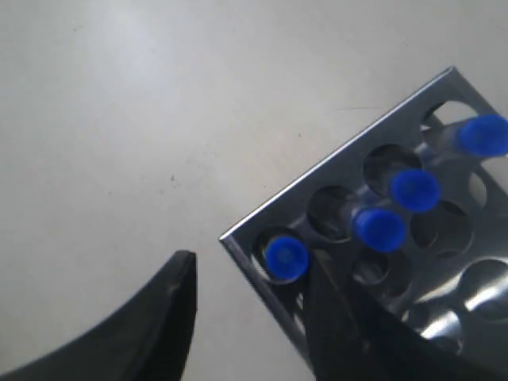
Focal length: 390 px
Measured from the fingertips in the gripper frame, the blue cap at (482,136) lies 6cm right, 4cm up and 0cm forward.
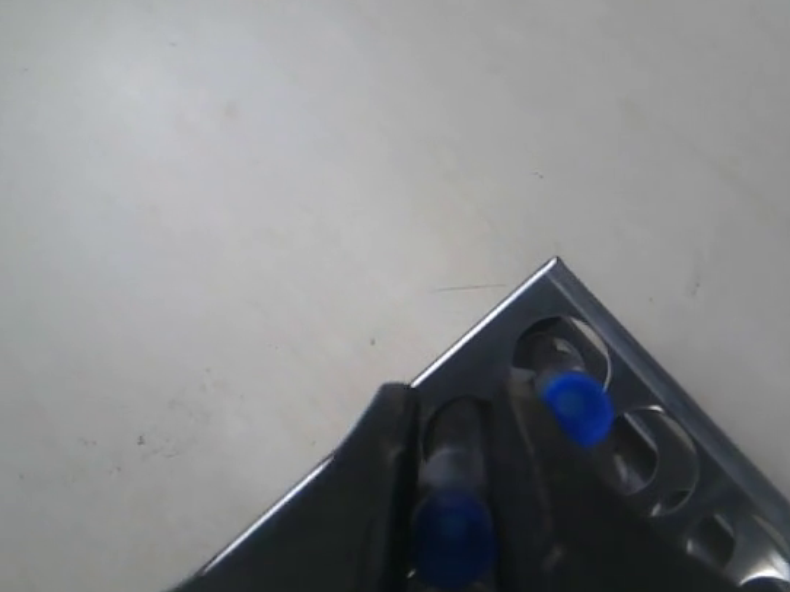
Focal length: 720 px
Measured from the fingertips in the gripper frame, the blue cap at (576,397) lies 2cm right, 1cm up and 0cm back.
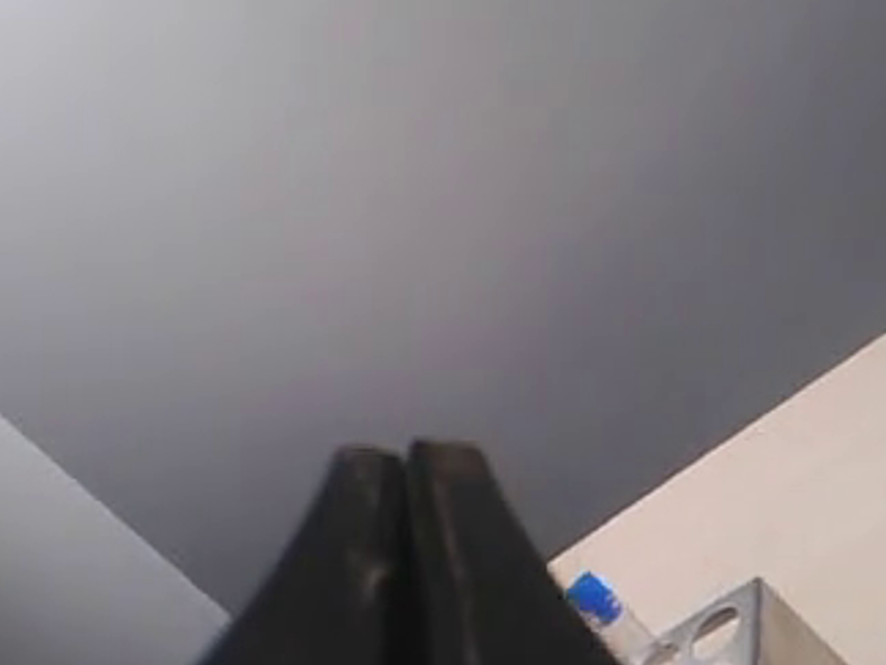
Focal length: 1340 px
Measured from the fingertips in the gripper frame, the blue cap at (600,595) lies 7cm right, 21cm down and 27cm forward.
